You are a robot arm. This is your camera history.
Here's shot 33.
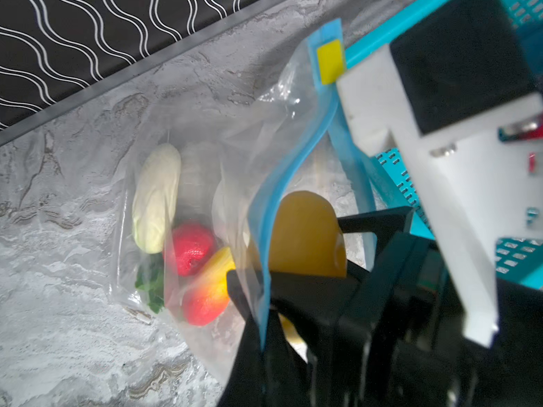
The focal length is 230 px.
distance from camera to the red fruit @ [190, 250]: 26.9 centimetres
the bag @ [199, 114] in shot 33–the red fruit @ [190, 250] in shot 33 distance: 18.2 centimetres
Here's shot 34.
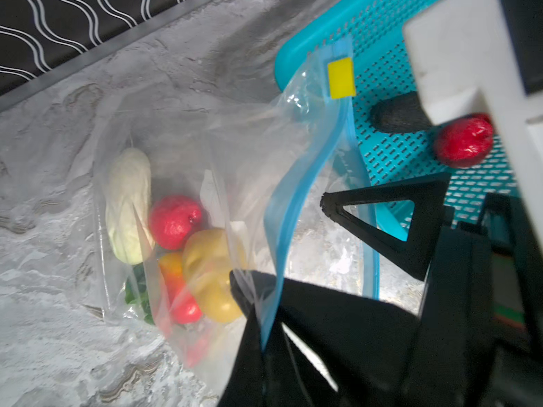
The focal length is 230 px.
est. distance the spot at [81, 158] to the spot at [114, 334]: 21.8 centimetres
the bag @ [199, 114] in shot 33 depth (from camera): 33.1 centimetres
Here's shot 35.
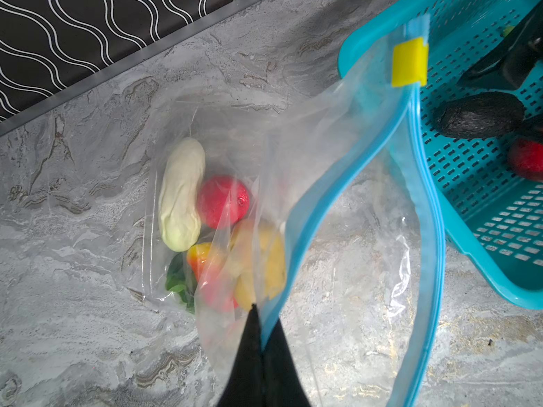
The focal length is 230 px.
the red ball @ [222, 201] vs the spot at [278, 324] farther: the red ball @ [222, 201]
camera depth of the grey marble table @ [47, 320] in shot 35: 30.4 centimetres
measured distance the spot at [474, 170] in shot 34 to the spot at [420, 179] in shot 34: 24.4 centimetres
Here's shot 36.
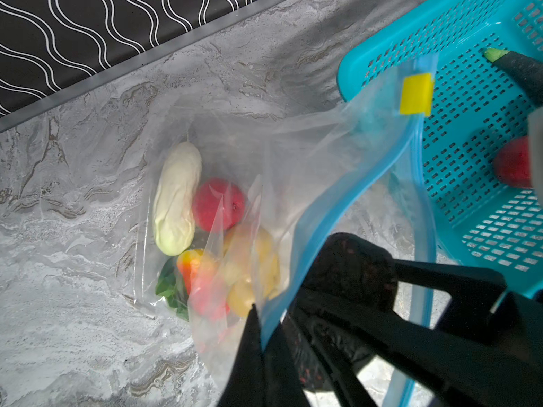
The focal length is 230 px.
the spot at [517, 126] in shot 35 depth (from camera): 26.4 centimetres
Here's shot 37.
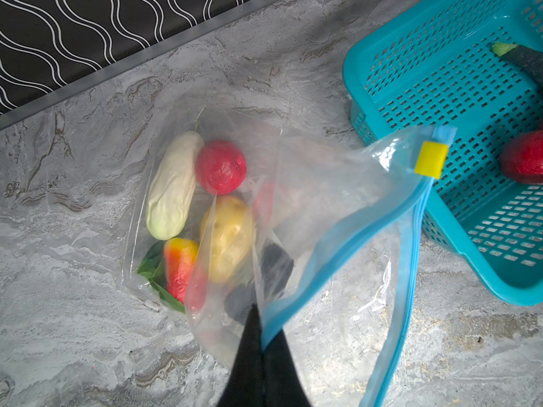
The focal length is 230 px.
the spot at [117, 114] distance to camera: 32.2 centimetres
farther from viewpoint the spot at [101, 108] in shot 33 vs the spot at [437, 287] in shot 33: the spot at [101, 108] in shot 33
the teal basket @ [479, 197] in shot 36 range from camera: 31.8 centimetres
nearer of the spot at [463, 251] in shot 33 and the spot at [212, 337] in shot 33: the spot at [463, 251] in shot 33
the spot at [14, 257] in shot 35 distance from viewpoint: 31.1 centimetres
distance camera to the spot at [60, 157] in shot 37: 31.6 centimetres
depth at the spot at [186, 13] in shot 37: 33.8 centimetres
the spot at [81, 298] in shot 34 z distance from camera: 29.3 centimetres
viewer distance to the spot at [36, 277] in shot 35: 30.8 centimetres
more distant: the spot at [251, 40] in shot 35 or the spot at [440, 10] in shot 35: the spot at [251, 40] in shot 35
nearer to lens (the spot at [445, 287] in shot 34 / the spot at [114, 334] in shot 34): the spot at [445, 287] in shot 34
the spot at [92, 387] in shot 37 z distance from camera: 29.2 centimetres
